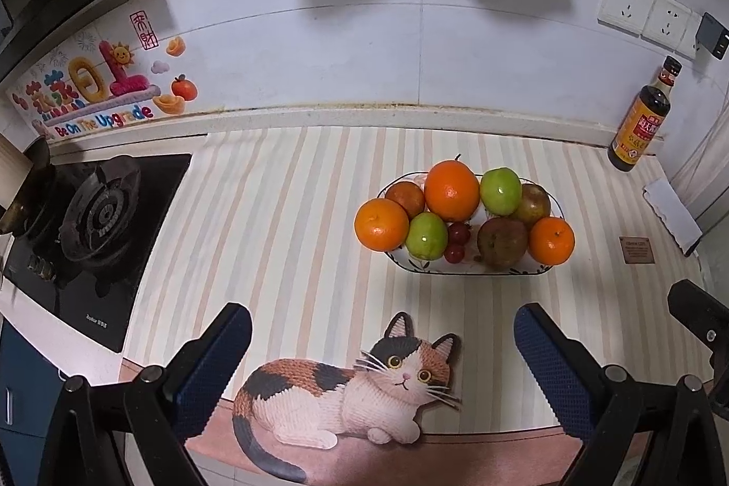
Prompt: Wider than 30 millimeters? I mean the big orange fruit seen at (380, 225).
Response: Yep

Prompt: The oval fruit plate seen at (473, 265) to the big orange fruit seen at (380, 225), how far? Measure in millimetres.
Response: 136 millimeters

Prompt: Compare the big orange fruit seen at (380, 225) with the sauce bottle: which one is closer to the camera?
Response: The big orange fruit

